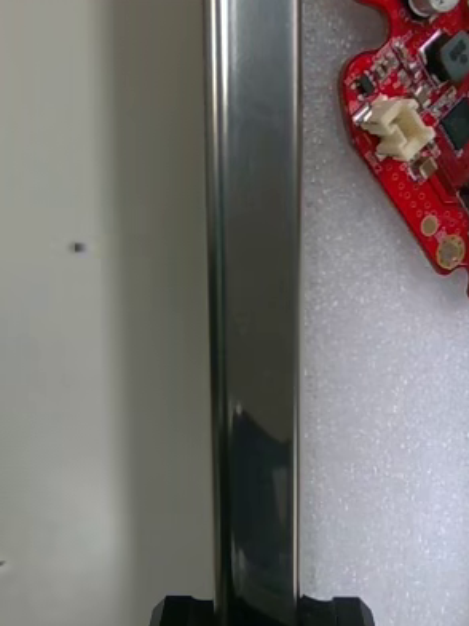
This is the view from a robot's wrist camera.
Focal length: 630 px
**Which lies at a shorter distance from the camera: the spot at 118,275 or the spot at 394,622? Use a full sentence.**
Comparing the spot at 118,275 with the spot at 394,622, the nearer to the camera is the spot at 118,275.

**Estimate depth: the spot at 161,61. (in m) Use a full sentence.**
In this image, the depth of the spot at 161,61 is roughly 0.108 metres.

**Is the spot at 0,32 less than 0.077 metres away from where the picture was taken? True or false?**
false

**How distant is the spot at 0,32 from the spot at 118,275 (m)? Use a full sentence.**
The actual distance between the spot at 118,275 and the spot at 0,32 is close to 0.044 metres.

